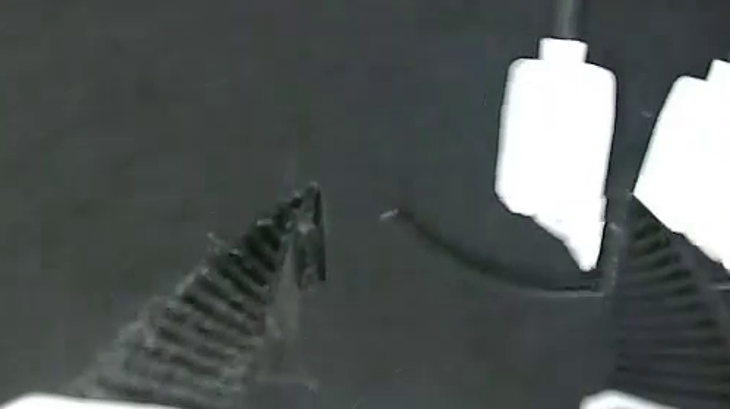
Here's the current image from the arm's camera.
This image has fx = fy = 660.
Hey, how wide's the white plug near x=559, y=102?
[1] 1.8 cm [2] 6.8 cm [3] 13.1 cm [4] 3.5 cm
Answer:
4
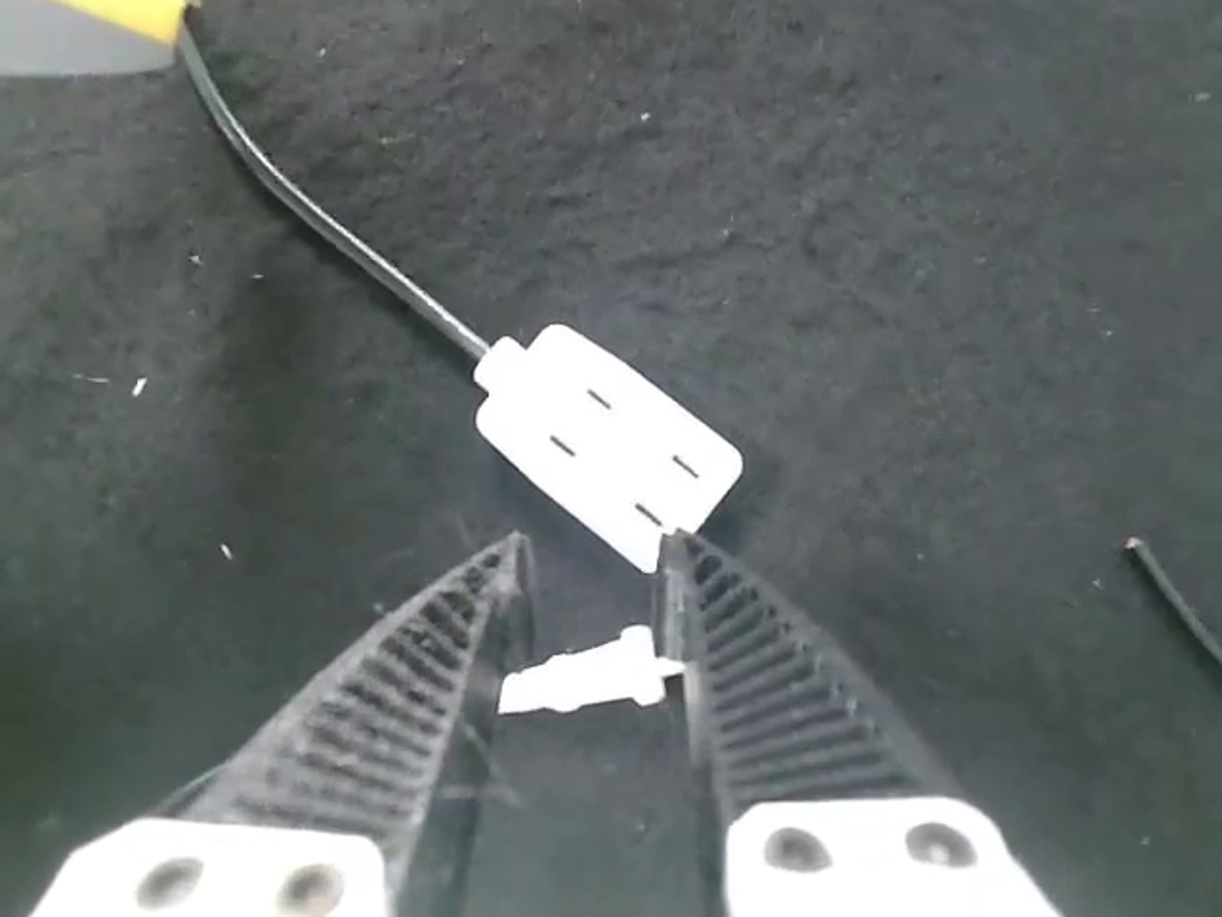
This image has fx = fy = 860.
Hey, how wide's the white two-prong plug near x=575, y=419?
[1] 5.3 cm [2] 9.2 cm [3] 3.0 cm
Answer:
3
